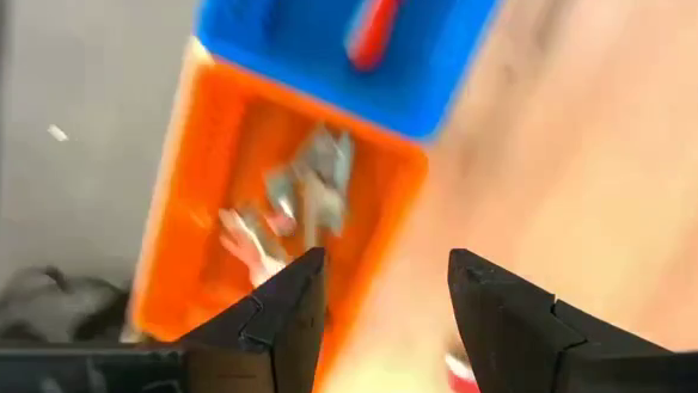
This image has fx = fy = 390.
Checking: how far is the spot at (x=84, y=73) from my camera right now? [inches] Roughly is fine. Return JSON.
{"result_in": 35}
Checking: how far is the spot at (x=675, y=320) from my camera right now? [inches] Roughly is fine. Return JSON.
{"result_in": 8}
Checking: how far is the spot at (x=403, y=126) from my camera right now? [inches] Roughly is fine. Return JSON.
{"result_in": 6}
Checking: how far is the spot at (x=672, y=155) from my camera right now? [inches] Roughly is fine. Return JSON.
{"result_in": 7}
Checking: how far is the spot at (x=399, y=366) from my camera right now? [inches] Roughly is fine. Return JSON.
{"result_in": 9}
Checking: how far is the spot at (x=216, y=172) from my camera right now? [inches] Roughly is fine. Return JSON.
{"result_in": 8}
